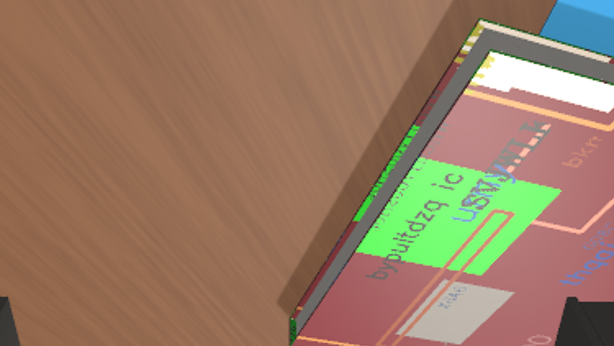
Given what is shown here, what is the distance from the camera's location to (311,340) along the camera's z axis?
239 millimetres

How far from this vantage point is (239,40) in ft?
0.511

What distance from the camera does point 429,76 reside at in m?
0.165

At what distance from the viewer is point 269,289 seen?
23.8 cm

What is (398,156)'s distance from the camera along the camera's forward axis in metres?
0.185

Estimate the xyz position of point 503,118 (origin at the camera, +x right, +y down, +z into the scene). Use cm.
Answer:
(4.7, -1.3, 15.9)

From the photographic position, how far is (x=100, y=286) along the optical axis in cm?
23.5

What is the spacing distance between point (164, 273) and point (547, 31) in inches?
5.75

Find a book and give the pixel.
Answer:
[585, 217]

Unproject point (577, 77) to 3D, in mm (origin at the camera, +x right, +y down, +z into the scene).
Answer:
(61, -21, 149)

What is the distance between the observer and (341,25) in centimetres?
15.3

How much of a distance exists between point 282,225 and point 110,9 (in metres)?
0.090

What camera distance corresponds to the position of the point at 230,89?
0.167 metres
